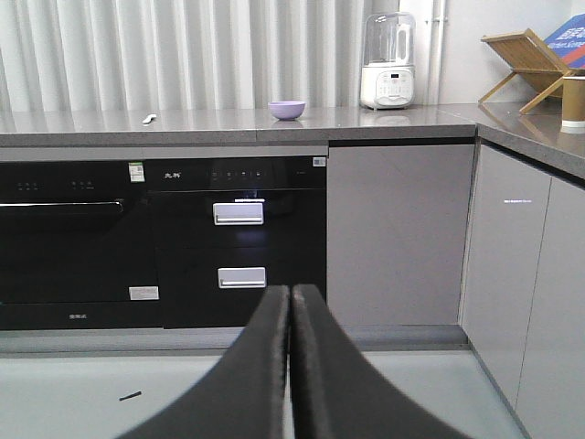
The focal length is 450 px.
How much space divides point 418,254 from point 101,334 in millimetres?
1173

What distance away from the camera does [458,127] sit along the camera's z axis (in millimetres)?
1404

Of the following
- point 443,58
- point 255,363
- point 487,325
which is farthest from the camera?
point 443,58

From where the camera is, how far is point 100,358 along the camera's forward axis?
1.69 metres

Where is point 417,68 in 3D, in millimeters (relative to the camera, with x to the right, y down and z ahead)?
(535, -588, 1946)

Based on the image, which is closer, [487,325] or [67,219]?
[487,325]

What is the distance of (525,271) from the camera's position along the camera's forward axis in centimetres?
113.9

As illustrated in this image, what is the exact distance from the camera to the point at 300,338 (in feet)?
0.31

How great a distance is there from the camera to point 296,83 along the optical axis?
2007 mm

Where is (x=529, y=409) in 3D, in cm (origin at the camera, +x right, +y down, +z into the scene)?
(58.6, 49.9, 113.0)

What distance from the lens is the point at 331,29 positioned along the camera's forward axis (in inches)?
74.92

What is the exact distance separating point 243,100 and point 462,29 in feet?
3.17

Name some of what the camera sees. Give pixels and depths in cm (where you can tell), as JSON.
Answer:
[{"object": "blender", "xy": [390, 62], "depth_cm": 180.1}, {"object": "wooden rack", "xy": [526, 57], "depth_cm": 166.6}, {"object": "bowl", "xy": [286, 108], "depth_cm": 154.7}, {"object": "brown paper cup", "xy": [572, 101]}]

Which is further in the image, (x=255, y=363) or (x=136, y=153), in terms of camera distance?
(x=136, y=153)

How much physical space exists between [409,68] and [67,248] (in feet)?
4.63

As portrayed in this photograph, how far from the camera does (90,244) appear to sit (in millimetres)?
1547

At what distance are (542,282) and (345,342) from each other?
113.3 centimetres

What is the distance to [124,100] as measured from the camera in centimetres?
206.1
